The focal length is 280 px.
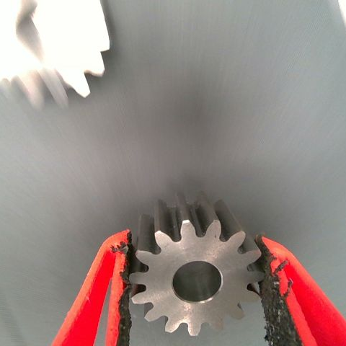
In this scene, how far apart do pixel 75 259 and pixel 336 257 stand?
154 mm

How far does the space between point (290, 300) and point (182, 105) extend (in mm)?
94

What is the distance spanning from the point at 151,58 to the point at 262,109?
58 millimetres

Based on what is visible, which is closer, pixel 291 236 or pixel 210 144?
pixel 210 144

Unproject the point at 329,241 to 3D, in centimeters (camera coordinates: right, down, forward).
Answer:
(9.2, 4.1, 16.7)

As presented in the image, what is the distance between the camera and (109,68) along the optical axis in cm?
12.5

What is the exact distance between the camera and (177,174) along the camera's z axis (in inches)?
5.67

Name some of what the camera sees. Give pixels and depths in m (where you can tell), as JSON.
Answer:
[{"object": "smaller gear", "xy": [196, 283], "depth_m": 0.089}, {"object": "larger gear", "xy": [38, 43]}]

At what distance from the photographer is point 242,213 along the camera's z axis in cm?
15.5

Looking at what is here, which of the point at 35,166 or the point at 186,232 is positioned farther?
the point at 35,166

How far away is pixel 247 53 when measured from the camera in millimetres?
131

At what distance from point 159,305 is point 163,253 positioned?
1.9 centimetres

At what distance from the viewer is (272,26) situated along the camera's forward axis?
0.13 meters

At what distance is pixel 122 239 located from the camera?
8.3cm

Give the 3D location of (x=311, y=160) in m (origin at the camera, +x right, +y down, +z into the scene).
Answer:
(0.073, -0.007, 0.150)

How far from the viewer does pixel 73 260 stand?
0.501 ft

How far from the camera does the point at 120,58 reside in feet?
0.41

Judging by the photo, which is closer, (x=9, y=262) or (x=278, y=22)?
(x=278, y=22)
